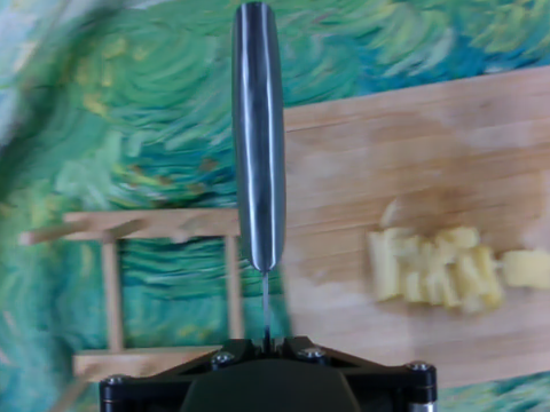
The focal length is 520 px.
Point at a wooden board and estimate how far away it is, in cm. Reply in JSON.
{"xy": [499, 152], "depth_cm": 38.4}
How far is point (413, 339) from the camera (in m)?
0.388
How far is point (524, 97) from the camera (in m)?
0.384
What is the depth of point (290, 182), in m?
0.382
